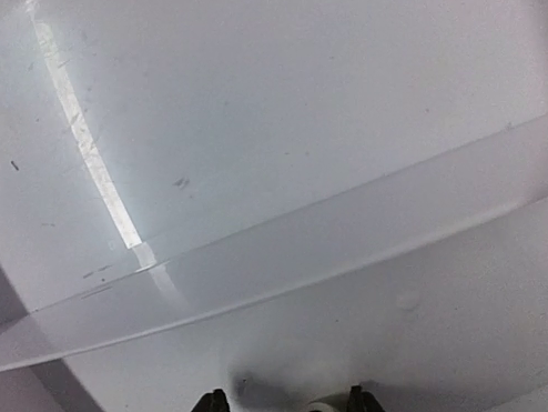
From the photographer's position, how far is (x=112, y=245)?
0.287ft

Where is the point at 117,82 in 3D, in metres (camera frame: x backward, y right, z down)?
(-0.074, -0.034, -0.027)

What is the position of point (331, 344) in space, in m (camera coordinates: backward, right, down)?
(-0.088, 0.014, 0.034)

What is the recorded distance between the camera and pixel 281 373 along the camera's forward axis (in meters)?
0.093

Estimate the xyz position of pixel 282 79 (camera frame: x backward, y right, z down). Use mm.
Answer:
(-70, 1, -24)

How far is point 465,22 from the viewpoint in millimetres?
61

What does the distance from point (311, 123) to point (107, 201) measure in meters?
0.050

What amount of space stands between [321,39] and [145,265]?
64mm

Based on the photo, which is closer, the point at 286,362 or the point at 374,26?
the point at 374,26

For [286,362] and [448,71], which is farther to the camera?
[286,362]

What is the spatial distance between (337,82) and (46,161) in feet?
0.234

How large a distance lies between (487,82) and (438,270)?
41 mm

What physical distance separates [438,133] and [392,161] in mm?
11

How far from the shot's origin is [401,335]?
0.084 meters

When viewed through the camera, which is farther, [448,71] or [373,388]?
[373,388]

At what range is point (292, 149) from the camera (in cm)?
7.4

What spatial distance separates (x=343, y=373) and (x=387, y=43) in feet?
0.256

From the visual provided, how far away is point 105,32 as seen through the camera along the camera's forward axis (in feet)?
0.233

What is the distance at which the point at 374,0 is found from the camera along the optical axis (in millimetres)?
63

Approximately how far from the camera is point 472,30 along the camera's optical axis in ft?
0.202

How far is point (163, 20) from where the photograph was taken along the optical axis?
0.069 meters
